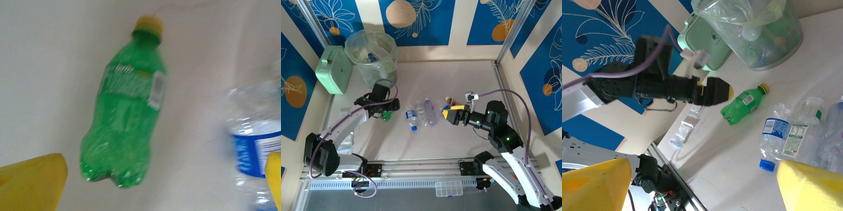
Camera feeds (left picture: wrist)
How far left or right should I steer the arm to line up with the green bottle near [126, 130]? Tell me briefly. From here, 30 mm left.
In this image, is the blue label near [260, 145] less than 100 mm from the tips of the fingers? Nope.
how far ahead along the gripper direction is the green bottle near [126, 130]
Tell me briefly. About 60 mm.
